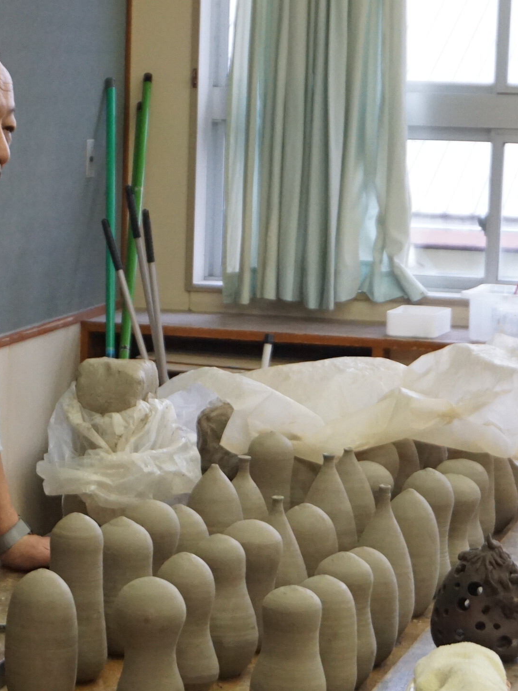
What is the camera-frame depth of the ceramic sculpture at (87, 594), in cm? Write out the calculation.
Opposite edges: (75, 512), (81, 682)
Actual span across the view ≈ 21.8 cm
Span in pixels = √((81 − 75)² + (682 − 512)²) = 170 px
Focal length ≈ 2190 px
Depth = focal length × actual span / span in pixels = 2190 × 21.8 / 170 = 280.8 cm
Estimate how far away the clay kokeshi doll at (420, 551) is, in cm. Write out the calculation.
Opposite edges: (406, 488), (430, 604)
Actual span across the view ≈ 17.1 cm
Span in pixels = √((430 − 406)² + (604 − 488)²) = 118 px
Depth = focal length × actual span / span in pixels = 2190 × 17.1 / 118 = 317.4 cm
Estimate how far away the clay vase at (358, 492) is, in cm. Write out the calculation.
Opposite edges: (344, 449), (368, 522)
Actual span across the view ≈ 12.4 cm
Span in pixels = √((368 − 344)² + (522 − 449)²) = 77 px
Depth = focal length × actual span / span in pixels = 2190 × 12.4 / 77 = 352.7 cm
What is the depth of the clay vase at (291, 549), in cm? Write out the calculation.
Opposite edges: (279, 495), (292, 584)
Actual span across the view ≈ 12.8 cm
Span in pixels = √((292 − 279)² + (584 − 495)²) = 90 px
Depth = focal length × actual span / span in pixels = 2190 × 12.8 / 90 = 311.5 cm
